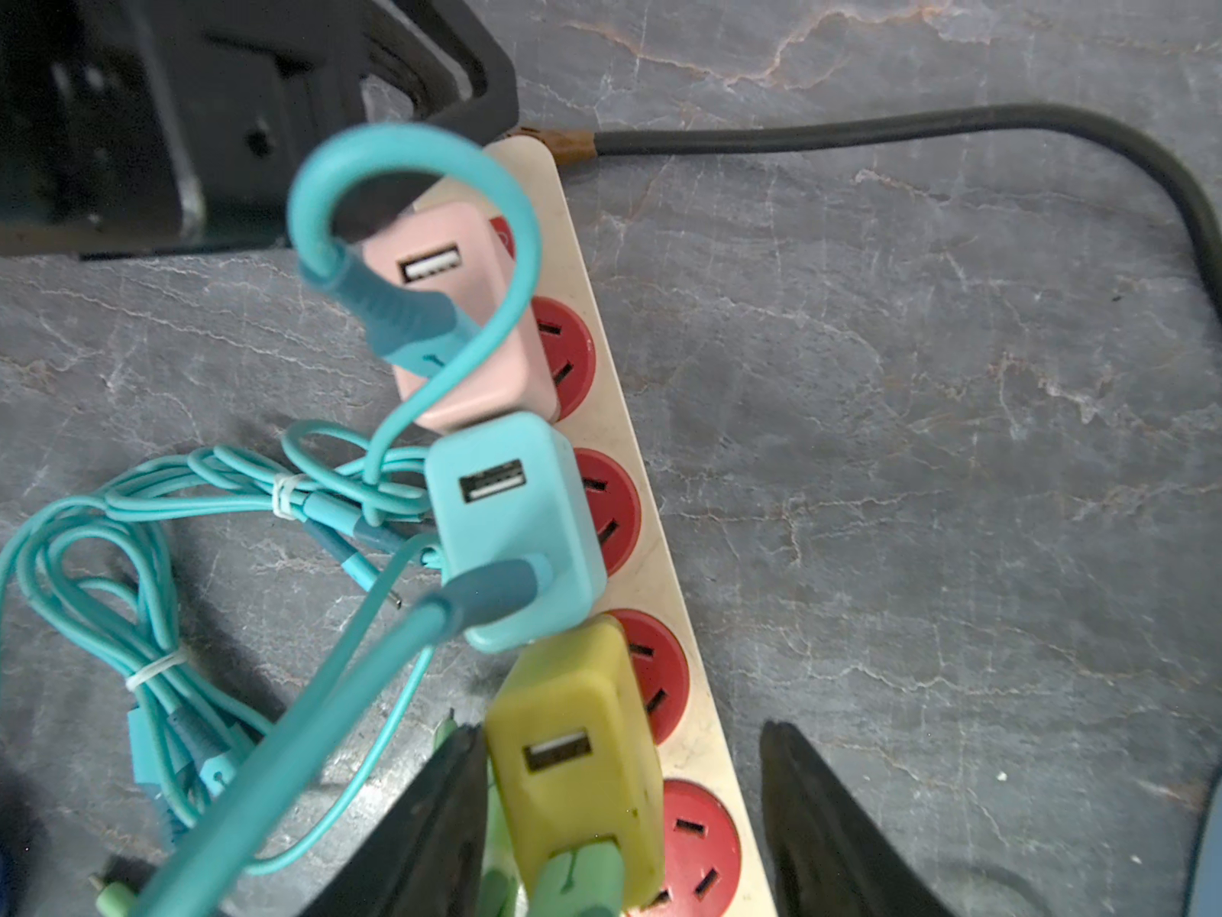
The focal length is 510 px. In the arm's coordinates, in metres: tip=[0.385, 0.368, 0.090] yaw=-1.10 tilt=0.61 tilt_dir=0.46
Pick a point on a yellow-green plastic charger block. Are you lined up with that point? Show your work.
Yellow-green plastic charger block: pixel (573, 716)
Spot straight below the gripper: (627, 749)
Gap right in the picture: about -0.009 m
Gap up in the picture: about 0.008 m
Picture right, in the arm's axes = (cos(yaw), sin(yaw)) = (cos(-1.10), sin(-1.10)) = (0.454, -0.891)
Picture up, in the arm's axes = (-sin(yaw), cos(yaw)) = (0.891, 0.454)
Move = gap right * picture right + gap up * picture up = -0.009 * (0.454, -0.891) + 0.008 * (0.891, 0.454) = (0.003, 0.012) m
Goal = tip + move = (0.385, 0.368) + (0.003, 0.012) = (0.388, 0.380) m
Distance to move = sqrt(0.003^2 + 0.012^2) = 0.012 m
Lined up (within 0.02 m)? 0.012 < 0.02, so yes
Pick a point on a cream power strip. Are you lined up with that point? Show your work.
Cream power strip: pixel (654, 571)
Spot straight below the gripper: (627, 749)
Gap right in the picture: about 0.007 m
Gap up in the picture: about 0.028 m
Picture right, in the arm's axes = (cos(yaw), sin(yaw)) = (cos(-1.10), sin(-1.10)) = (0.454, -0.891)
Picture up, in the arm's axes = (-sin(yaw), cos(yaw)) = (0.891, 0.454)
Move = gap right * picture right + gap up * picture up = 0.007 * (0.454, -0.891) + 0.028 * (0.891, 0.454) = (0.028, 0.006) m
Goal = tip + move = (0.385, 0.368) + (0.028, 0.006) = (0.413, 0.374) m
Distance to move = sqrt(0.028^2 + 0.006^2) = 0.029 m
Lined up (within 0.02 m)? 0.029 >= 0.02, so no
